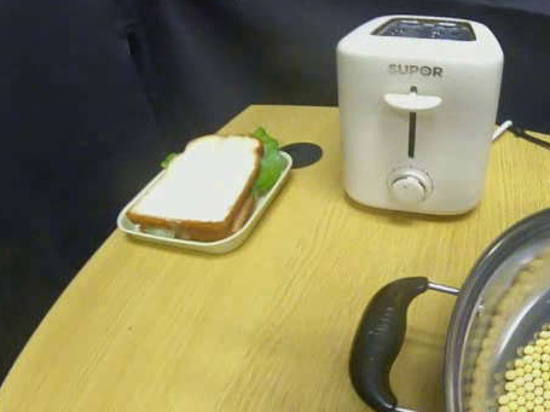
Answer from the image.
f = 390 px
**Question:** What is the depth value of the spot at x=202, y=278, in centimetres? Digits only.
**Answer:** 28.5

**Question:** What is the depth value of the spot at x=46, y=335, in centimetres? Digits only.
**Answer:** 26.9

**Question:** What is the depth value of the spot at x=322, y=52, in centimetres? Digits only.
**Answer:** 53.1

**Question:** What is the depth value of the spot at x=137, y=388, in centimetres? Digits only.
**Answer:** 21.4

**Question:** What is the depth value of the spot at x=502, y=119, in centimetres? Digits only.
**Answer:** 48.8

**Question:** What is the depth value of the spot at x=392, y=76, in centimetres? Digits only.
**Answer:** 23.0

